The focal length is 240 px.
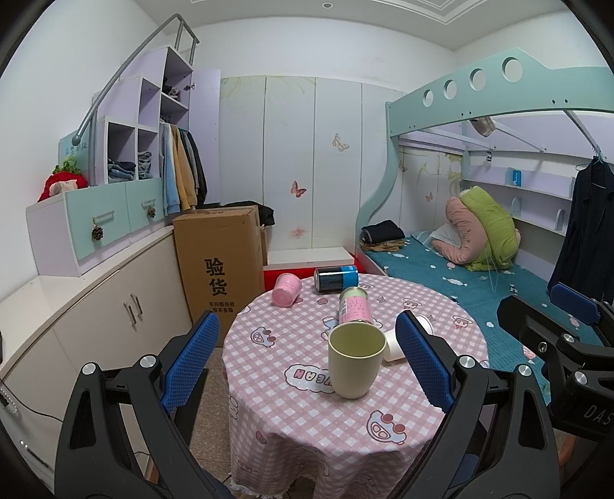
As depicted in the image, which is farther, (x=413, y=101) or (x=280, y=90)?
(x=280, y=90)

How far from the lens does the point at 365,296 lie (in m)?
0.490

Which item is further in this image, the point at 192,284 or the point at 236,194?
the point at 236,194

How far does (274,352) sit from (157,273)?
2.765ft

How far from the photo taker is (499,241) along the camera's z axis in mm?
1234

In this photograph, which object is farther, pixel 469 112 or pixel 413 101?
pixel 413 101

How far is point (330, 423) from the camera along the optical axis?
0.259 m

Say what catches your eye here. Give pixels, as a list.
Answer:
- recessed ceiling lamp (327, 4)

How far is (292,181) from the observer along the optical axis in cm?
180.4

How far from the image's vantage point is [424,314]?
50.1 cm

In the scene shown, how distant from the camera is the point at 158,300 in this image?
3.031 ft

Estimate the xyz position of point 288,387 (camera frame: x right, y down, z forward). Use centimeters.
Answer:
(-3.1, 22.2, 32.6)

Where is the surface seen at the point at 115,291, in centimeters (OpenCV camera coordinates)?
(-67.3, 15.4, 61.2)

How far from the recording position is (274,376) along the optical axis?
350 millimetres

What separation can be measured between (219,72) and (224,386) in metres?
2.162

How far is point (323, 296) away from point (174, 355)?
0.553 metres

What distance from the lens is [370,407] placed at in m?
0.280

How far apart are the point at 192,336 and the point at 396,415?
318 mm
